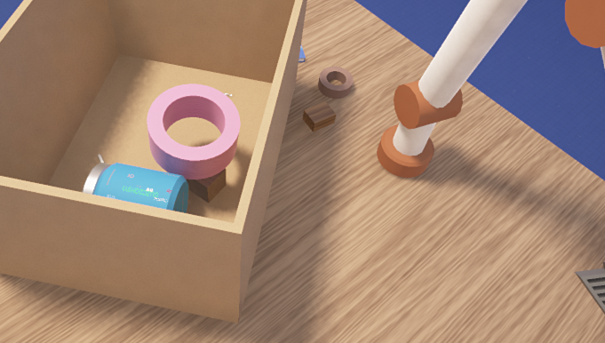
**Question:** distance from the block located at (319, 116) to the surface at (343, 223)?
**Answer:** 0.174 m.

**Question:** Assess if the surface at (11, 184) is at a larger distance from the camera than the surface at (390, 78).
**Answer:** No.

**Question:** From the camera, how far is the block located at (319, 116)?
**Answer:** 0.772 m.

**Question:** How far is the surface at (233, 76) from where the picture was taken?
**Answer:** 0.824 m.

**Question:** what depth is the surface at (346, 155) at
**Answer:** 0.761 m.

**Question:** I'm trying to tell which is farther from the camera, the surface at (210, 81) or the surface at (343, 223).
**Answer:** The surface at (210, 81).

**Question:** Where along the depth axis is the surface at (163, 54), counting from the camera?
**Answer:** 0.812 m.

